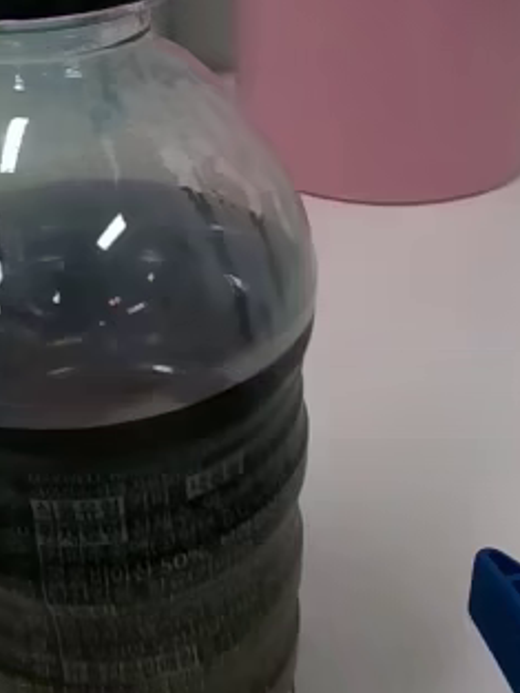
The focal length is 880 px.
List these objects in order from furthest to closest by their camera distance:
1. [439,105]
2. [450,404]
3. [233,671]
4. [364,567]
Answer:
[439,105] > [450,404] > [364,567] > [233,671]

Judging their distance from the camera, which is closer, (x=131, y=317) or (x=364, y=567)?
(x=131, y=317)

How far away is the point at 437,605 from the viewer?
22.9cm

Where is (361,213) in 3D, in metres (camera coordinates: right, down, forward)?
(0.046, -0.061, 0.412)

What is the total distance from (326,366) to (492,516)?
0.269 feet

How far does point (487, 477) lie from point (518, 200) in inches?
7.65

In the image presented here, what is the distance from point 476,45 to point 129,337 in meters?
0.326

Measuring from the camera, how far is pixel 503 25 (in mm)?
382

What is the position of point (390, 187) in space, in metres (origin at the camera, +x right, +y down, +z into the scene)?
(0.059, -0.074, 0.412)

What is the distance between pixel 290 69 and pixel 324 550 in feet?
0.777

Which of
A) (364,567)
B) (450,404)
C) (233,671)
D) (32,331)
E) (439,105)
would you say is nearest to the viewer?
(32,331)

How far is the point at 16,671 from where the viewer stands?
0.435 ft

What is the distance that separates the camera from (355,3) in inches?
14.51

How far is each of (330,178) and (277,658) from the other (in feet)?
0.962

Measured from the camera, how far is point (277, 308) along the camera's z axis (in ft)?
0.373

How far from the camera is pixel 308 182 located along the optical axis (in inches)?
16.62

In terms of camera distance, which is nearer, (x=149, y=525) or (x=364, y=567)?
(x=149, y=525)

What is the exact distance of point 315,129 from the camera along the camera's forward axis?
16.00 inches

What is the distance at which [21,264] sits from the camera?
0.098m

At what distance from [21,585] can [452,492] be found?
0.170m

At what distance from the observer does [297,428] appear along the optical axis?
13.5 cm

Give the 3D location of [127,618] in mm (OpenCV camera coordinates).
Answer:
(-19, 39, 123)

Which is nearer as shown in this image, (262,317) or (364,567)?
(262,317)
